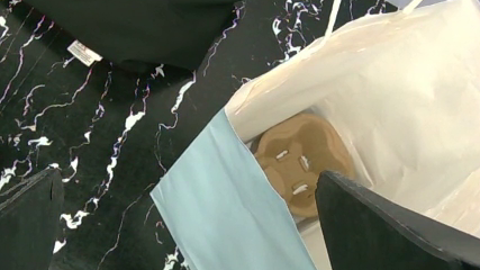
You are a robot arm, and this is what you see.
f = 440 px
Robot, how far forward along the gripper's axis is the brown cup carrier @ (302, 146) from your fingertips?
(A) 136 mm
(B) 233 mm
(B) 233 mm
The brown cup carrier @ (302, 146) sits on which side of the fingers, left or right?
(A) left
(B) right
(B) right
